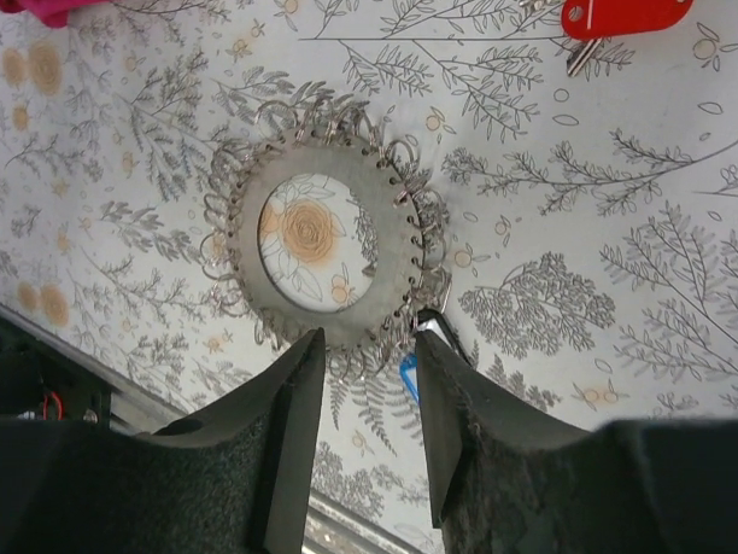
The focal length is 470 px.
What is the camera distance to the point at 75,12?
33.6cm

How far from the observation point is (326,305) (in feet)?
0.97

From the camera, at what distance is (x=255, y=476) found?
6.2 centimetres

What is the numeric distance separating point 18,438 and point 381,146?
240 millimetres

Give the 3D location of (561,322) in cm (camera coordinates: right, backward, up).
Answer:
(9.7, -23.6, -2.3)

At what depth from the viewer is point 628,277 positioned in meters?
0.22

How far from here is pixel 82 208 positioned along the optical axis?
381 mm

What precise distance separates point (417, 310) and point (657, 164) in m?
0.14

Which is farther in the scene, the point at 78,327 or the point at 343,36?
the point at 78,327

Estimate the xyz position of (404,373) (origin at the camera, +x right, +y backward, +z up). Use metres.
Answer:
(0.021, -0.277, -0.057)

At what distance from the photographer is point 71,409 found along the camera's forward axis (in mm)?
434

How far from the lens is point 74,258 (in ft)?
1.31

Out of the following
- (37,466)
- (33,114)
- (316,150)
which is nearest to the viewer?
(37,466)

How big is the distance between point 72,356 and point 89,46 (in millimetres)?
266

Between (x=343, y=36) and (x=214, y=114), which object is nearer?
(x=343, y=36)

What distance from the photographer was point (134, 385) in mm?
404

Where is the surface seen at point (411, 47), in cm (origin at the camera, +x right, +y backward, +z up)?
(2.2, -23.9, 11.6)

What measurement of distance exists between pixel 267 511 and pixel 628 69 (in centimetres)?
22.1

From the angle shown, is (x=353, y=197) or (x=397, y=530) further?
(x=397, y=530)

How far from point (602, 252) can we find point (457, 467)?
0.592 ft

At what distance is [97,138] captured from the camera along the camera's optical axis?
35.5 cm

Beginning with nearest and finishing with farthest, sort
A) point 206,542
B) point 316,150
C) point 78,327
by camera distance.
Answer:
point 206,542 → point 316,150 → point 78,327

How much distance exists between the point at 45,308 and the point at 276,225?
0.28 metres
